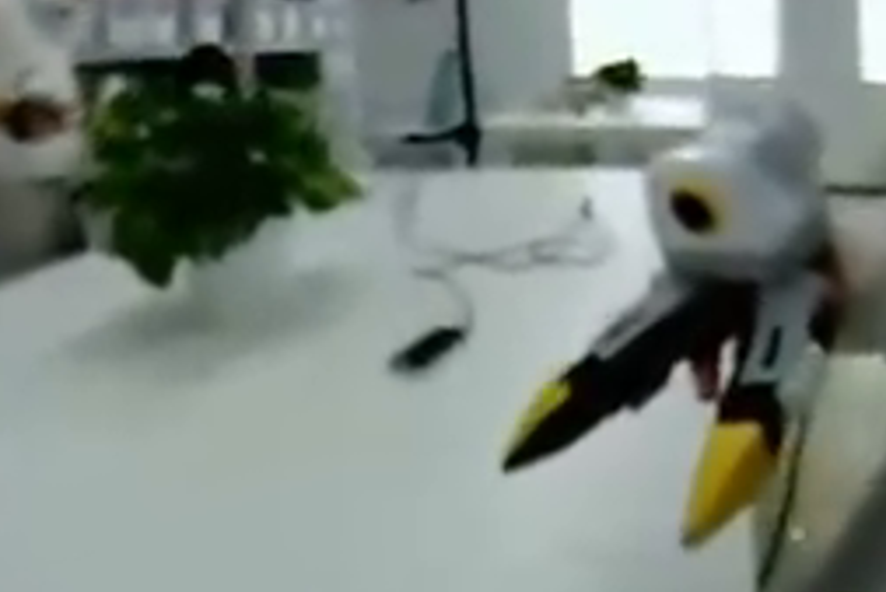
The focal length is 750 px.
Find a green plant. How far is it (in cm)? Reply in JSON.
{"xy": [204, 159], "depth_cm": 82.0}
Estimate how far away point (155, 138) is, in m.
0.851
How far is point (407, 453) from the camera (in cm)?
58.4
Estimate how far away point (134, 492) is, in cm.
53.8
